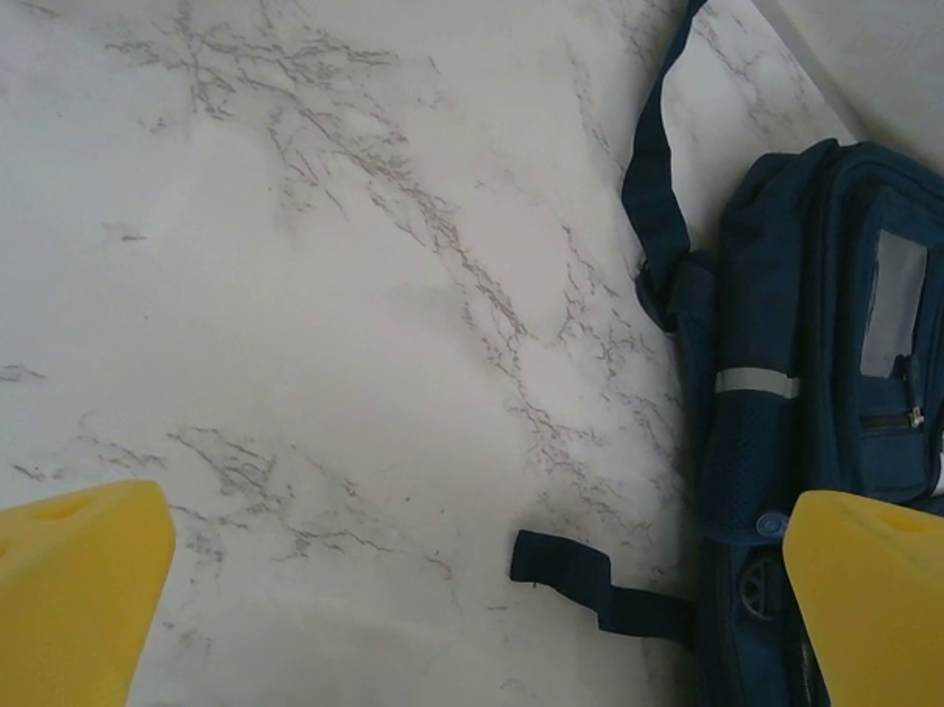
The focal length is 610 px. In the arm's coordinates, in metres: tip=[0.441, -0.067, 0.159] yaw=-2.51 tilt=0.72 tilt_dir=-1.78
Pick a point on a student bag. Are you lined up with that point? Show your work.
Student bag: at (818, 365)
Where the gripper would land if lowered straight down: (258, 396)
Offset right in the picture ≈ 0.245 m
Offset up in the picture ≈ 0.006 m
Picture right, in the arm's axes = (cos(yaw), sin(yaw)) = (cos(-2.51), sin(-2.51)) = (-0.807, -0.590)
Picture up, in the arm's axes = (-sin(yaw), cos(yaw)) = (0.590, -0.807)
Move = offset right * picture right + offset up * picture up = 0.245 * (-0.807, -0.590) + 0.006 * (0.590, -0.807) = (-0.194, -0.149) m
Goal = tip + move = (0.441, -0.067) + (-0.194, -0.149) = (0.247, -0.216) m
Length of the move = sqrt((-0.194)^2 + (-0.149)^2) = 0.245 m
Lined up (within 0.02 m)? 0.245 >= 0.02, so no
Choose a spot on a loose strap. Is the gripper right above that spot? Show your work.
Loose strap: at (655, 131)
Where the gripper would land if lowered straight down: (258, 396)
Offset right in the picture ≈ 0.180 m
Offset up in the picture ≈ 0.117 m
Picture right, in the arm's axes = (cos(yaw), sin(yaw)) = (cos(-2.51), sin(-2.51)) = (-0.807, -0.590)
Picture up, in the arm's axes = (-sin(yaw), cos(yaw)) = (0.590, -0.807)
Move = offset right * picture right + offset up * picture up = 0.180 * (-0.807, -0.590) + 0.117 * (0.590, -0.807) = (-0.076, -0.201) m
Goal = tip + move = (0.441, -0.067) + (-0.076, -0.201) = (0.365, -0.268) m
Length of the move = sqrt((-0.076)^2 + (-0.201)^2) = 0.215 m
Lined up (within 0.02 m)? 0.215 >= 0.02, so no
